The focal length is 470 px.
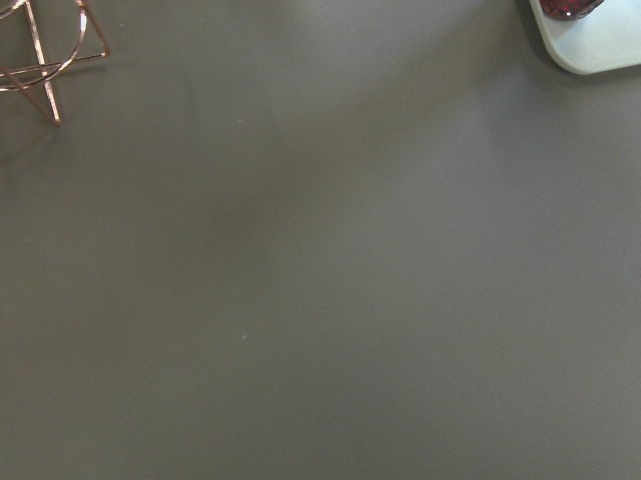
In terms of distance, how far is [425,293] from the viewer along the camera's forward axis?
1.159 ft

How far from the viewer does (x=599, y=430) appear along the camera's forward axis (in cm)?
36.4

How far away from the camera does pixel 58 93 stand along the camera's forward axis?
1.054 feet

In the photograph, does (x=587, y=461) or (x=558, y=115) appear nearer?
(x=587, y=461)

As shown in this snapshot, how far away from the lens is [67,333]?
30.0cm

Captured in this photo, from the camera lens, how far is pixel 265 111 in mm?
349

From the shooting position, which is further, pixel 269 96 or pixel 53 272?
pixel 269 96

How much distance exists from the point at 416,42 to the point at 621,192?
218 mm

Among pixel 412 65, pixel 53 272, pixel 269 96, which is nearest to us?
pixel 53 272

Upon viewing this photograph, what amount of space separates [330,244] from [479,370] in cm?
14.8

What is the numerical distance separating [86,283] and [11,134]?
11.3 centimetres

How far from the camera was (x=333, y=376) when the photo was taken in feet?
1.087

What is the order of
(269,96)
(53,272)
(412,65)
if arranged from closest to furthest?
(53,272) < (269,96) < (412,65)

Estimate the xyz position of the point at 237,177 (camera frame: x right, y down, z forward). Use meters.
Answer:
(-0.060, -0.047, 0.338)

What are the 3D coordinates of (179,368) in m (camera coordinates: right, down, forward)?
(-0.094, 0.084, 0.312)

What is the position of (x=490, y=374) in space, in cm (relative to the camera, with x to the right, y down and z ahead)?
(12.9, 10.0, 35.4)

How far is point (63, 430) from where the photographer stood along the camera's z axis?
0.959ft

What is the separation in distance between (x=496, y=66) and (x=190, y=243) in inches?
11.41

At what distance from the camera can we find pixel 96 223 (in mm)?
314

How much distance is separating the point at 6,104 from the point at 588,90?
1.506ft

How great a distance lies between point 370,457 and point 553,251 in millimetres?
217

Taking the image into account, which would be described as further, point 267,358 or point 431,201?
point 431,201

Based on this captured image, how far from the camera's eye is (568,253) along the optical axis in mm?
381
